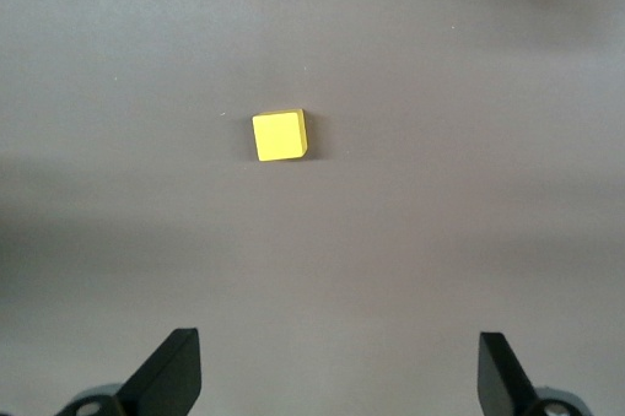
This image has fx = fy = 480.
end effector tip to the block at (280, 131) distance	37.4cm.
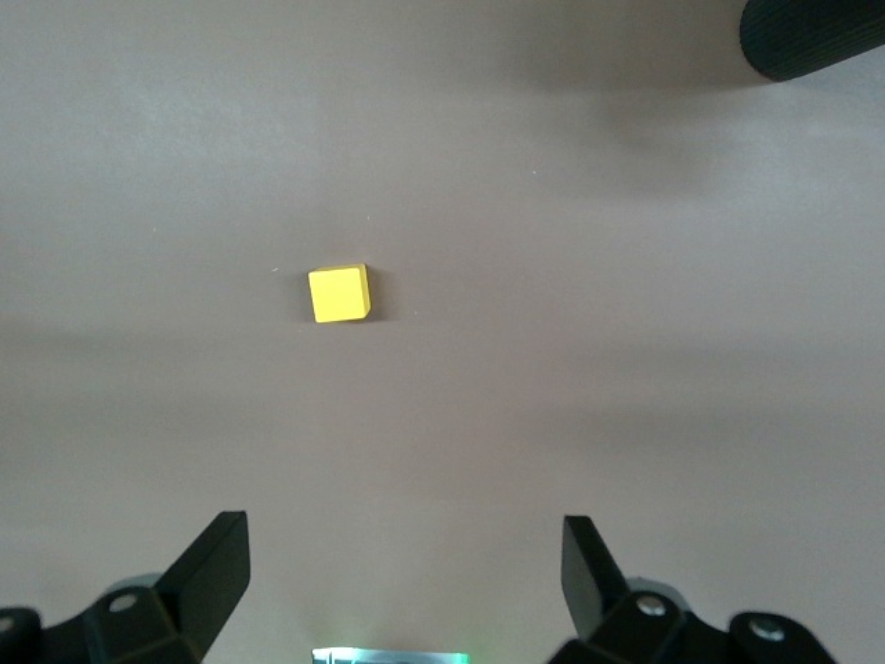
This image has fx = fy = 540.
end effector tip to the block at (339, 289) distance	37.4cm.
